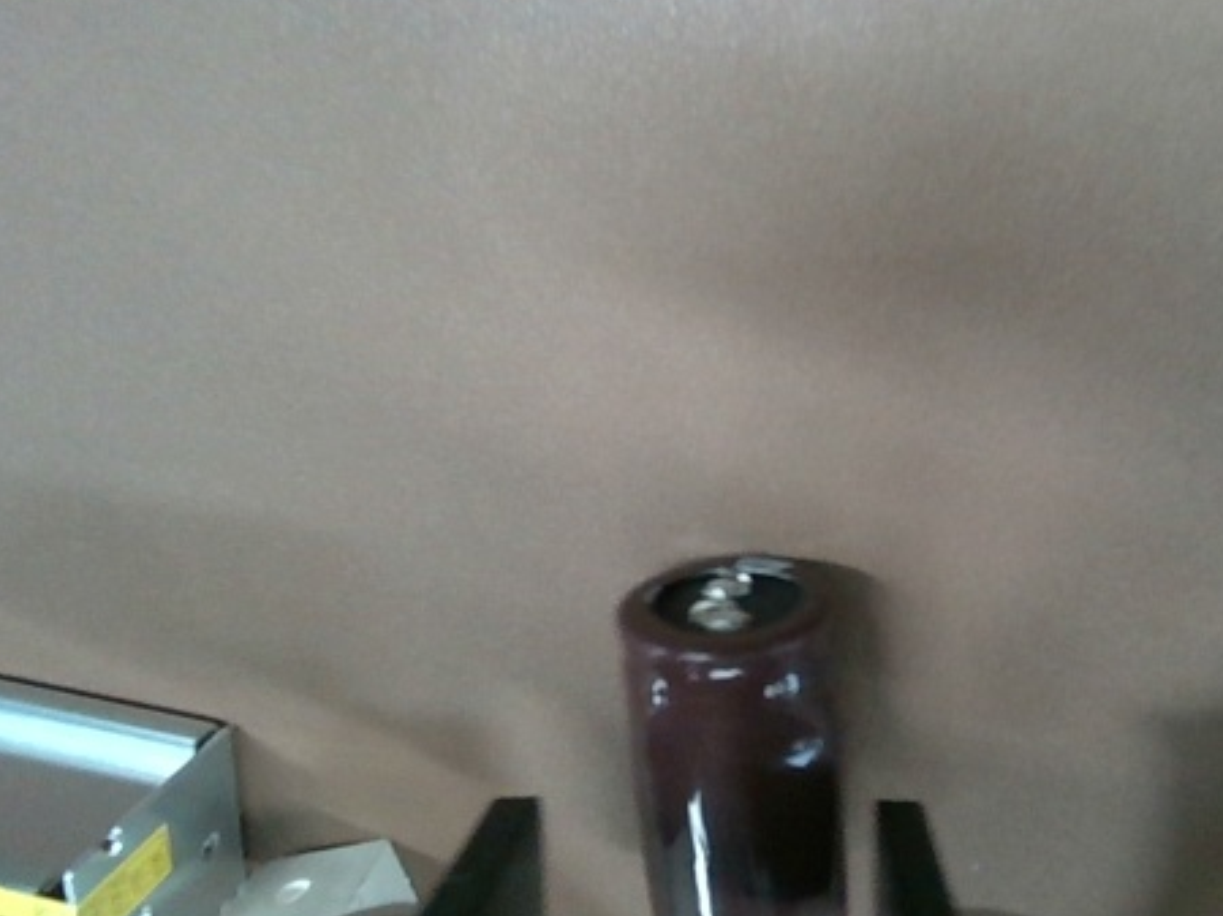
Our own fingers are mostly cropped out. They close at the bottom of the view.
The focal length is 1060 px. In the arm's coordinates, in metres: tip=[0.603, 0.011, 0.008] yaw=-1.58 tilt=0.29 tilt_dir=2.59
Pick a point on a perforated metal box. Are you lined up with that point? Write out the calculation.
Perforated metal box: pixel (28, 822)
Spot straight below the gripper: (703, 891)
Error right in the picture ≈ -0.107 m
Error up in the picture ≈ 0.011 m
Picture right, in the arm's axes = (cos(yaw), sin(yaw)) = (cos(-1.58), sin(-1.58)) = (-0.009, -1.000)
Picture up, in the arm's axes = (-sin(yaw), cos(yaw)) = (1.000, -0.009)
Move = error right * picture right + error up * picture up = -0.107 * (-0.009, -1.000) + 0.011 * (1.000, -0.009) = (0.012, 0.107) m
Target = tip + move = (0.603, 0.011) + (0.012, 0.107) = (0.615, 0.118) m
Distance to move = sqrt(0.012^2 + 0.107^2) = 0.108 m
Lined up (within 0.02 m)? 0.108 >= 0.02, so no
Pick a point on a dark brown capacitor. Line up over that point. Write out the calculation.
Dark brown capacitor: pixel (737, 767)
Spot straight below the gripper: (703, 891)
Error right in the picture ≈ 0.010 m
Error up in the picture ≈ 0.034 m
Picture right, in the arm's axes = (cos(yaw), sin(yaw)) = (cos(-1.58), sin(-1.58)) = (-0.009, -1.000)
Picture up, in the arm's axes = (-sin(yaw), cos(yaw)) = (1.000, -0.009)
Move = error right * picture right + error up * picture up = 0.010 * (-0.009, -1.000) + 0.034 * (1.000, -0.009) = (0.034, -0.010) m
Target = tip + move = (0.603, 0.011) + (0.034, -0.010) = (0.637, 0.001) m
Distance to move = sqrt(0.034^2 + (-0.010)^2) = 0.035 m
Already lined up (within 0.02 m)? 0.035 >= 0.02, so no
